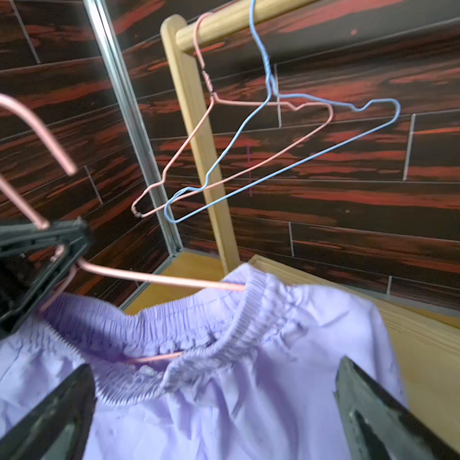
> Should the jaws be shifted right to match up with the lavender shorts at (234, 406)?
yes
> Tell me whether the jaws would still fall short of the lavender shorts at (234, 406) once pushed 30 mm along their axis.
yes
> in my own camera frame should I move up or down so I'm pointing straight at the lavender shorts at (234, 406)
down
